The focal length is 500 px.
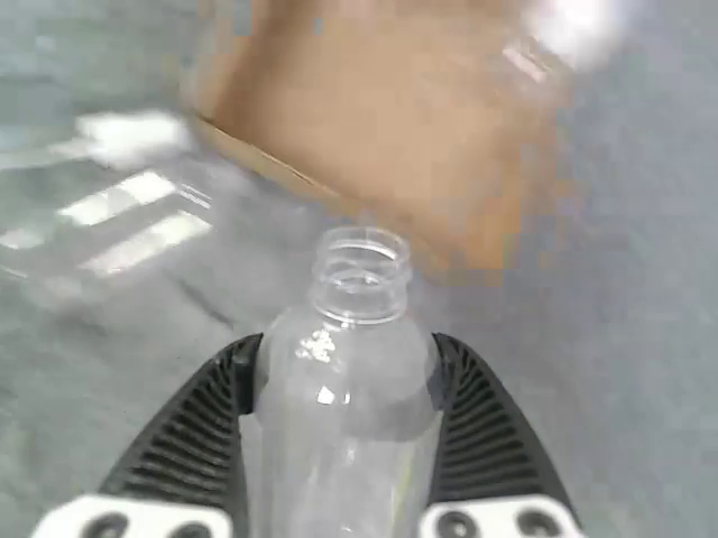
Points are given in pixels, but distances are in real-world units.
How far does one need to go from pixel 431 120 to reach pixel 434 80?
0.025 m

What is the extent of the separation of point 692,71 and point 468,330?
232mm

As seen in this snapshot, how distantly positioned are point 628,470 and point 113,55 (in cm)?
37.3

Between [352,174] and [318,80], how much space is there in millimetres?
59

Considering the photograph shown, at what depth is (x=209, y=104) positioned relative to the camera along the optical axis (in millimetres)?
273

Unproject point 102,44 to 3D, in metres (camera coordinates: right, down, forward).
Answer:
(-0.139, -0.118, 0.265)

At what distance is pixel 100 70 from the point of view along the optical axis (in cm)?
26.4

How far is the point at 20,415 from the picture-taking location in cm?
25.2

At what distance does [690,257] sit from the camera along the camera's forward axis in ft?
1.052

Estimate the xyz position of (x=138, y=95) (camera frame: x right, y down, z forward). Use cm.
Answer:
(-12.1, -9.2, 26.7)

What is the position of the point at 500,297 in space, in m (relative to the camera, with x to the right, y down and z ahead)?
(0.077, 0.016, 0.297)

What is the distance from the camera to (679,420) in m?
0.311

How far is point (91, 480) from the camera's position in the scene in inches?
10.11

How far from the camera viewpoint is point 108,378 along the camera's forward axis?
0.259 metres

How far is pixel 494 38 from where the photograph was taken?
0.310m

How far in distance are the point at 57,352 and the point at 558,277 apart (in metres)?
0.277

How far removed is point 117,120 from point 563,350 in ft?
0.915

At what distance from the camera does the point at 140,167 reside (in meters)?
0.266
